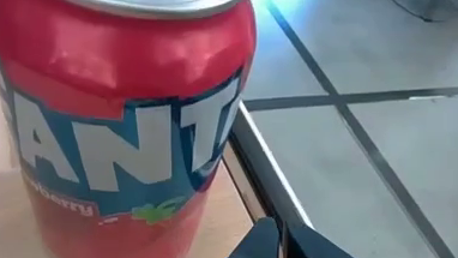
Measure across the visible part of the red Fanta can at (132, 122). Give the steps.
Actual span ≈ 5.5 cm
Edges: (8, 122), (231, 122)
Span in the image = 231 - 8 = 223 px
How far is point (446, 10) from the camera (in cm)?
296.9
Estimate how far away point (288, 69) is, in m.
2.020
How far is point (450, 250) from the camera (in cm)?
152.9
